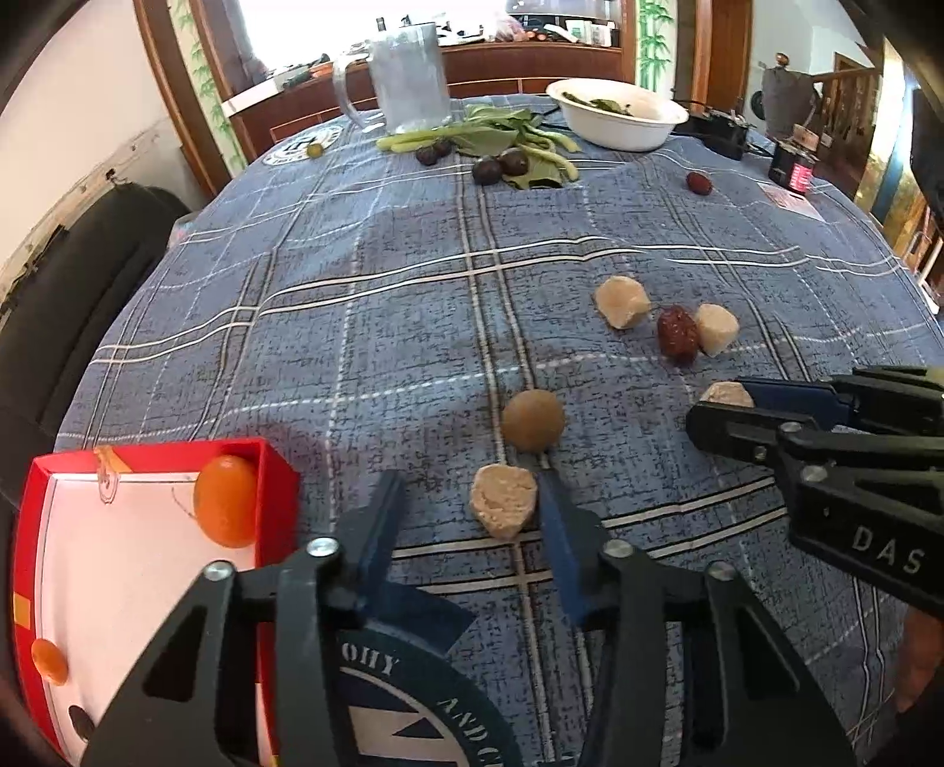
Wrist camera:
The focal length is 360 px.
The round brown fruit at (x=532, y=419) sits, compared with the orange at (x=224, y=491), to the right in the photo.
Going from the tan chunk at (x=502, y=499) to the round brown fruit at (x=532, y=419) in camera left/right, up/down and forward/back terms: 0.4 in right, 1.0 in up and 0.5 in forward.
